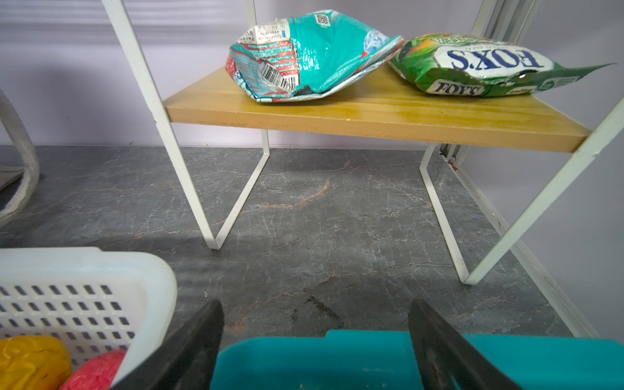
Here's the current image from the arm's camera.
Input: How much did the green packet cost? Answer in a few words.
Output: Can't tell from the photo
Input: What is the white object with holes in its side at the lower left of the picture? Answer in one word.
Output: Basket
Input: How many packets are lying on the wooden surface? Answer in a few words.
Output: Two packets
Input: Is the point at x=371, y=114 at less than 3 inches from the camera?
Output: no
Input: Between pixel x=65, y=364 and pixel x=528, y=51, what's the distance? Reply in plain English.
Output: Somewhere around 15.1 inches.
